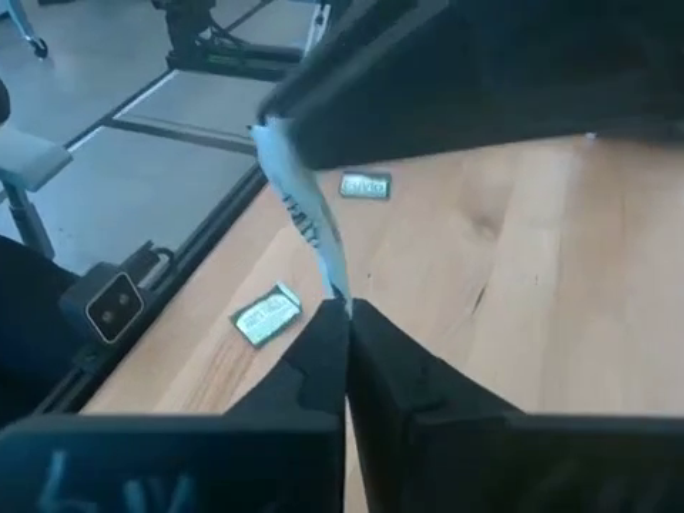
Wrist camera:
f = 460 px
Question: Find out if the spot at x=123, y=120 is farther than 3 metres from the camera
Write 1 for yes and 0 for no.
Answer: 0

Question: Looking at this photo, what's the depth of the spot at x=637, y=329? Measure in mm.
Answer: I'd estimate 350 millimetres.

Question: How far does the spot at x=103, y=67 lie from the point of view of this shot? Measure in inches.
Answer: It's about 102.1 inches away.

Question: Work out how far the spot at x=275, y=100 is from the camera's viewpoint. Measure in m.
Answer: Looks like 0.093 metres.

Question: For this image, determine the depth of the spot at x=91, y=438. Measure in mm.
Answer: 32 millimetres, roughly.

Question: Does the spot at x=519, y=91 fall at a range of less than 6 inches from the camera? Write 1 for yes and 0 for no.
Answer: 1

